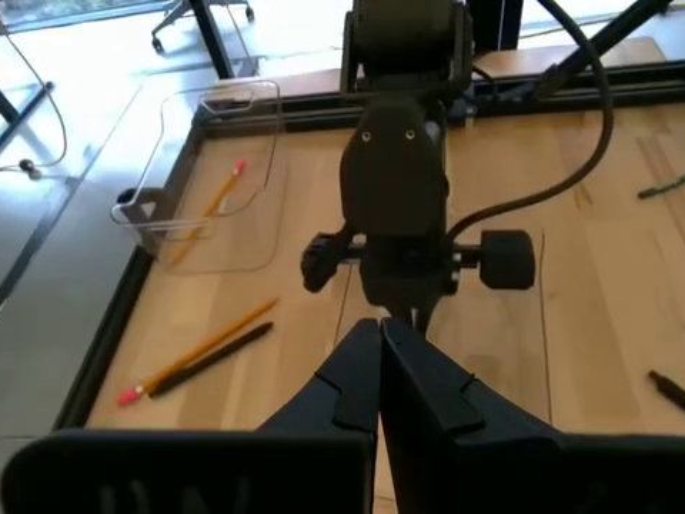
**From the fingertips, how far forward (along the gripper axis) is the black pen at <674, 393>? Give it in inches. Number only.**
9.3

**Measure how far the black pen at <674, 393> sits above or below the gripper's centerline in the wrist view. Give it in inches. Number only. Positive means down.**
+7.2

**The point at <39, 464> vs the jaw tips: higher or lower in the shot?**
lower

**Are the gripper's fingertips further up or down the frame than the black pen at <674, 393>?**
up

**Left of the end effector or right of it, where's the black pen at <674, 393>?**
right

